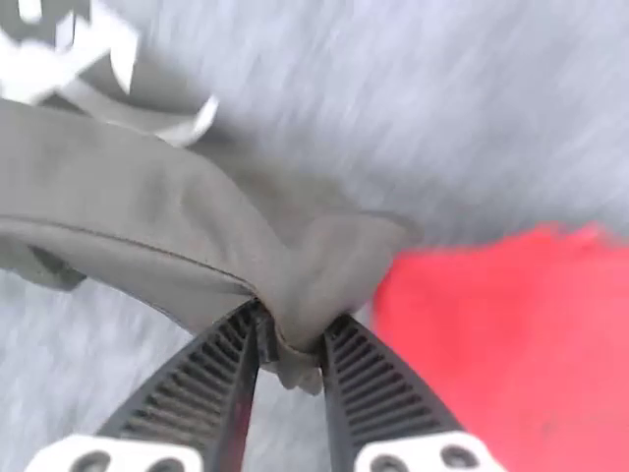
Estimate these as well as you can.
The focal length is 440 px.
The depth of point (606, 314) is 203 mm.
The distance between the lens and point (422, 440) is 77 mm.
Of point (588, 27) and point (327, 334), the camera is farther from point (588, 27).
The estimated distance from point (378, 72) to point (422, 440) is 195 mm.
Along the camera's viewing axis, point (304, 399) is 236 mm out.
